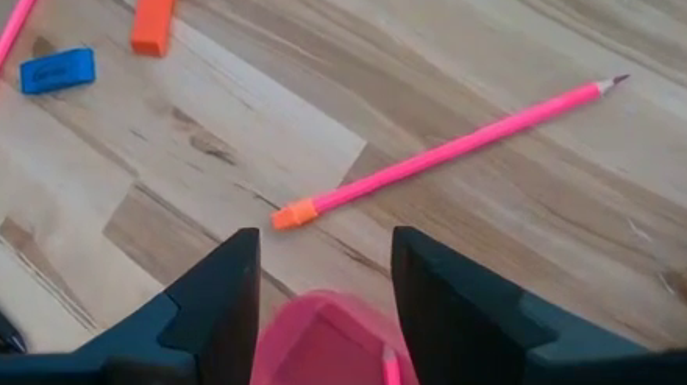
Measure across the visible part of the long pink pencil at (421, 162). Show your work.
Physical size ~ 18.2 cm
Edges: (272, 223), (615, 85)
Size in the image = sqrt((615 - 272)**2 + (223 - 85)**2) = 370 px
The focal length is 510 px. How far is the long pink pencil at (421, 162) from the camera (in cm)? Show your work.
Depth = focal length * physical size / size in the image = 510 * 18.2 / 370 = 25.1 cm
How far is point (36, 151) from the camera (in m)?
0.319
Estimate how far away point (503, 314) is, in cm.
6.7
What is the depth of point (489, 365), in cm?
6.7
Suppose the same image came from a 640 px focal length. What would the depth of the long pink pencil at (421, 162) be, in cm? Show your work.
Depth = focal length * physical size / size in the image = 640 * 18.2 / 370 = 31.5 cm
